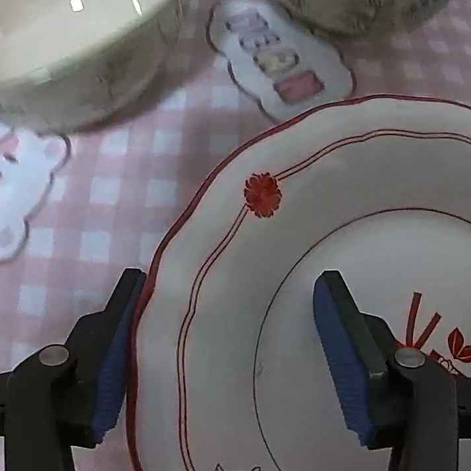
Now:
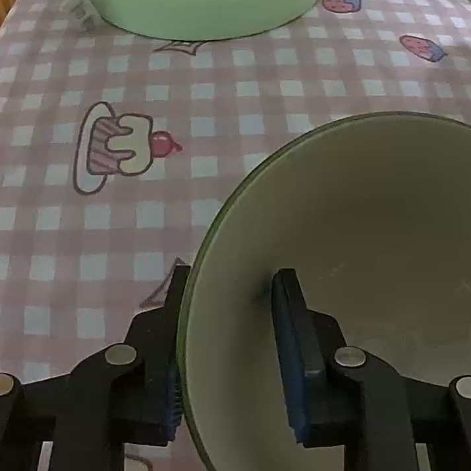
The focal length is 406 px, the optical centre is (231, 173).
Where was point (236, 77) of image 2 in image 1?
out of view
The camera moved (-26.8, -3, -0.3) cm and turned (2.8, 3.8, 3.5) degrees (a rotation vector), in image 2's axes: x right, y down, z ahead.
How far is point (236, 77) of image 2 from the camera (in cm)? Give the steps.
Match in image 1: out of view, so can't triangulate
Depth by eye ≈ 21.7 cm
